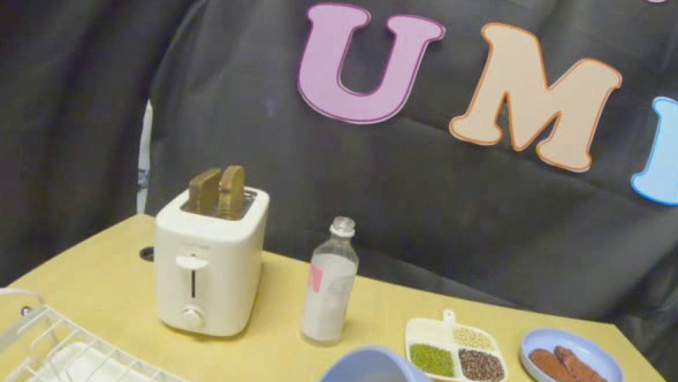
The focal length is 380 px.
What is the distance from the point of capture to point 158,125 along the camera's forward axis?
0.90 meters

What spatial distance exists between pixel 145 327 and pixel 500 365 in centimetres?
51.4

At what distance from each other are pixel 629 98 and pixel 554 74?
0.668 feet

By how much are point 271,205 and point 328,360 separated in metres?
0.50

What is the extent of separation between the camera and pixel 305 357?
1.477ft

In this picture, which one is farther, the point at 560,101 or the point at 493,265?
the point at 493,265

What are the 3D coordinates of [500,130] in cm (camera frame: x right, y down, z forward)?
(33.4, -15.7, 74.7)

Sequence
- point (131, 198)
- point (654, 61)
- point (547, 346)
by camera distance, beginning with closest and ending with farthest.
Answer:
point (547, 346), point (654, 61), point (131, 198)

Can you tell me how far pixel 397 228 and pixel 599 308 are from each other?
54.0cm

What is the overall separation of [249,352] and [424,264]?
0.51 metres

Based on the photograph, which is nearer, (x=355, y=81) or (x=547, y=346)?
(x=547, y=346)

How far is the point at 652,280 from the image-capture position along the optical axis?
2.200 feet

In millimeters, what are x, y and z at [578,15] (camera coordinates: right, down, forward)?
(507, -510, 671)

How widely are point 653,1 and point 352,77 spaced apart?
81.9cm

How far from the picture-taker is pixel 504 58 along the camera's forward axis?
2.371ft

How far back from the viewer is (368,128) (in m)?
0.81

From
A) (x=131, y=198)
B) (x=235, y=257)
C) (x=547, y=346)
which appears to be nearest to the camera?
(x=235, y=257)

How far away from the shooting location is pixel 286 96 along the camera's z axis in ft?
2.73

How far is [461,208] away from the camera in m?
0.79

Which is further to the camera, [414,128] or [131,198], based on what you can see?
[131,198]

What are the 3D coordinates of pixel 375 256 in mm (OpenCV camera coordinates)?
(82, 171, 856)

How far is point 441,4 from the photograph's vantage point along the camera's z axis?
0.74m

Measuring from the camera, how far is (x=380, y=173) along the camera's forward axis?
0.82 meters
